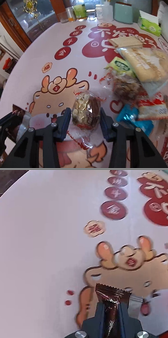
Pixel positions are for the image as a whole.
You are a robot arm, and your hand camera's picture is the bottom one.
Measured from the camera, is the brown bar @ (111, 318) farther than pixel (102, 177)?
No
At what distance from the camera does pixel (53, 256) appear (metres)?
Approx. 0.220 m
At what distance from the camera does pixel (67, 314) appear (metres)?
Approx. 0.171 m
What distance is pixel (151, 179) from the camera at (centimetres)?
Approx. 38.3 cm
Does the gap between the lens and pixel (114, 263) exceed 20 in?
No
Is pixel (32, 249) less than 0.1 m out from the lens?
No
